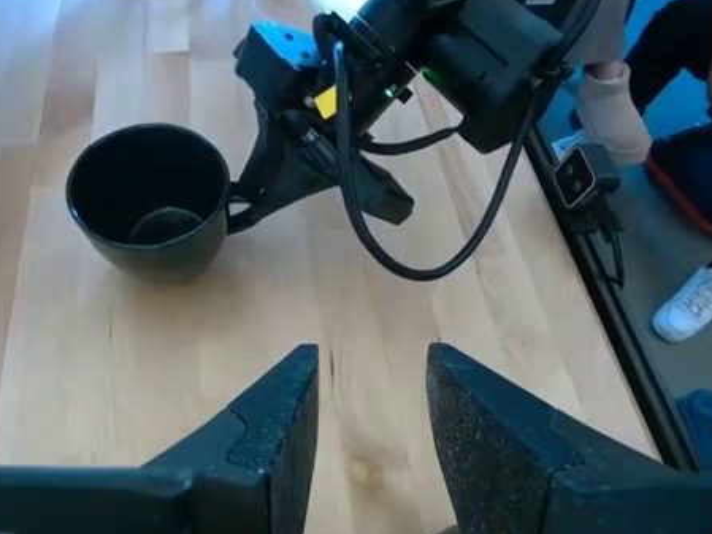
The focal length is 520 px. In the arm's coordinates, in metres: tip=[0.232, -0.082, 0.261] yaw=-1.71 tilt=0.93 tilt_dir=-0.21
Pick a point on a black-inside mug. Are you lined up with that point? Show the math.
Black-inside mug: at (148, 189)
Spot straight below the gripper: (300, 528)
Gap right in the image ≈ -0.134 m
Gap up in the image ≈ 0.242 m
Image right, in the arm's axes = (cos(yaw), sin(yaw)) = (cos(-1.71), sin(-1.71)) = (-0.139, -0.990)
Image up, in the arm's axes = (-sin(yaw), cos(yaw)) = (0.990, -0.139)
Move = gap right * image right + gap up * image up = -0.134 * (-0.139, -0.990) + 0.242 * (0.990, -0.139) = (0.258, 0.099) m
Target = tip + move = (0.232, -0.082) + (0.258, 0.099) = (0.490, 0.017) m
Distance to move = sqrt(0.258^2 + 0.099^2) = 0.276 m
Lined up (within 0.02 m)? 0.276 >= 0.02, so no
